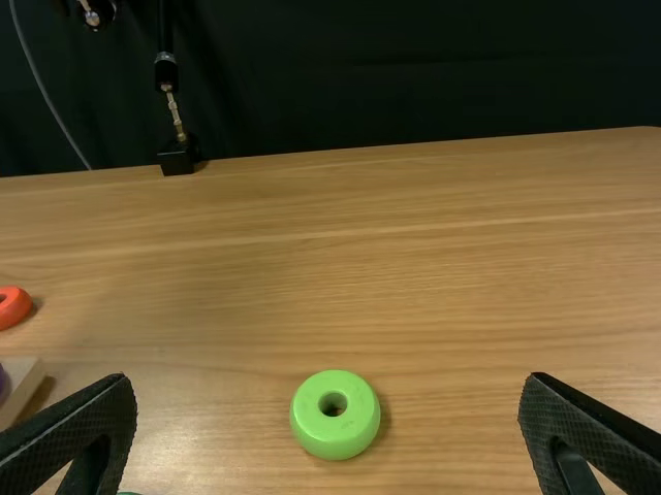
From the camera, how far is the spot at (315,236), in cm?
41.9 centimeters

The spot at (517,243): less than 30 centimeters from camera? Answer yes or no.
No

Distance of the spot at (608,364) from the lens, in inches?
10.3 inches

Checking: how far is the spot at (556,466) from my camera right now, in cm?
8.0 centimeters

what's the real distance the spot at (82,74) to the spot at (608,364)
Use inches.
31.9 inches

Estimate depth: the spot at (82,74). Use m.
0.666 meters

